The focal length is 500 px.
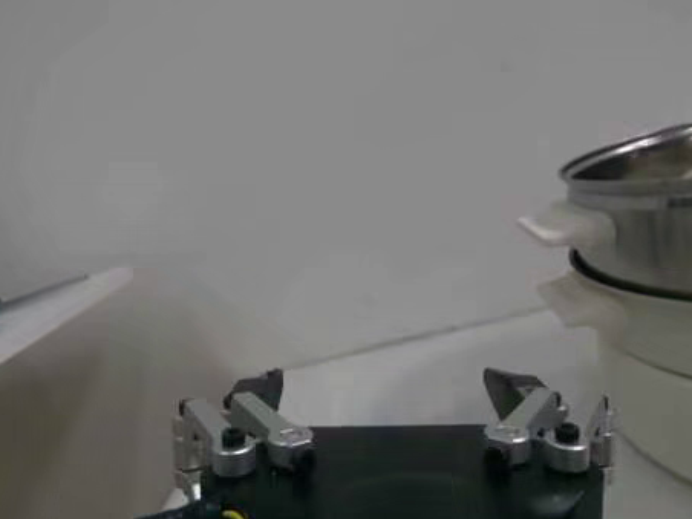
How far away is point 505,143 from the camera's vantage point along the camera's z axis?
63.3 cm

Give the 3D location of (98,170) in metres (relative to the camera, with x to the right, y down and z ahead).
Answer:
(-0.330, -0.118, 0.676)

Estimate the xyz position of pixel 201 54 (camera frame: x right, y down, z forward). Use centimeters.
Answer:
(-18.1, -25.6, 63.1)

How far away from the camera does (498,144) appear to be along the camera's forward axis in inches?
24.94

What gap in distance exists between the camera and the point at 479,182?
0.647 meters

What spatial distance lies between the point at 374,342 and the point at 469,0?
455mm

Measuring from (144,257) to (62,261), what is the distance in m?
0.120

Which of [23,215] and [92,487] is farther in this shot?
[92,487]

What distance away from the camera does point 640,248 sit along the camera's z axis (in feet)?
0.970

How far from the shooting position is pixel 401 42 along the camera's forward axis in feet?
2.006

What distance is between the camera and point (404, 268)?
68.3 centimetres

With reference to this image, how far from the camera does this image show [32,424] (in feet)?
2.553

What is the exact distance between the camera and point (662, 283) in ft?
0.953

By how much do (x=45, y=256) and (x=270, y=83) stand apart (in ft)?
1.310

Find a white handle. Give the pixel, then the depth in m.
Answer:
[571, 224], 0.326 m

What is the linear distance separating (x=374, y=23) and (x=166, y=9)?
25.8 cm

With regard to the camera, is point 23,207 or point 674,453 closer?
point 674,453

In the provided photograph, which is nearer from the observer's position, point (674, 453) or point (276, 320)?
point (674, 453)
